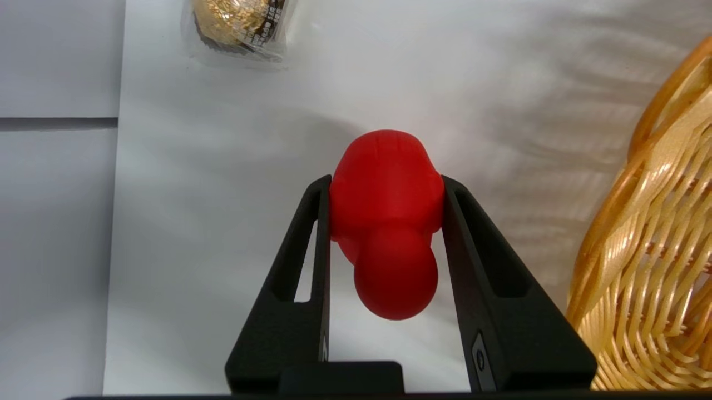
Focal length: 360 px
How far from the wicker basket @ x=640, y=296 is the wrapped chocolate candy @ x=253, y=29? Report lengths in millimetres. Approximately 176 mm.
